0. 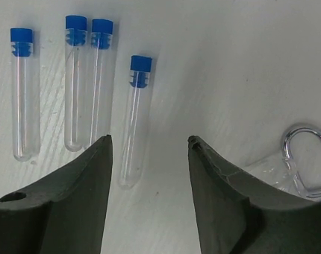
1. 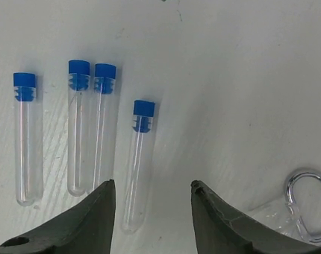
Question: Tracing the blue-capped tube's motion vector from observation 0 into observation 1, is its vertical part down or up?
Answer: Down.

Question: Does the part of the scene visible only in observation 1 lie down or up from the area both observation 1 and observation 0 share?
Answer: Up.

